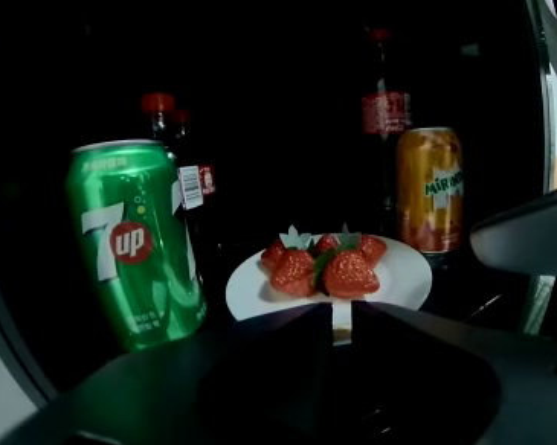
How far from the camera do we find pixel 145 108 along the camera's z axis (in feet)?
0.534

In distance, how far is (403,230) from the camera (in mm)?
188

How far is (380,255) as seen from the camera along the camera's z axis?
0.167 m

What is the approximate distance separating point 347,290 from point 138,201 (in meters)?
0.126

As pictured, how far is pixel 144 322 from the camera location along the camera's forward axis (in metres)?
0.119

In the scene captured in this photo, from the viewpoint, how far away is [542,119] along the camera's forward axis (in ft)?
0.289

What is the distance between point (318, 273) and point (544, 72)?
23.7cm

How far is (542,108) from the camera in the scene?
0.086 meters

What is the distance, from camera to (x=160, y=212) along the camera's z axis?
0.117 m

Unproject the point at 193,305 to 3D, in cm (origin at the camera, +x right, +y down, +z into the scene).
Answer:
(-5.2, 5.0, 13.9)

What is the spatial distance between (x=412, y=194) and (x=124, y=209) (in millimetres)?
195

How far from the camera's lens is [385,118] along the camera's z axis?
19.8 centimetres

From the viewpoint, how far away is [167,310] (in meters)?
0.125

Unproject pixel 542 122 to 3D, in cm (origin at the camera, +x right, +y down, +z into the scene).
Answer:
(19.3, -6.9, 8.9)

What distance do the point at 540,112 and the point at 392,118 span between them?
136mm

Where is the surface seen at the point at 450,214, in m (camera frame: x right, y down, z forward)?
(0.140, -0.003, 0.156)
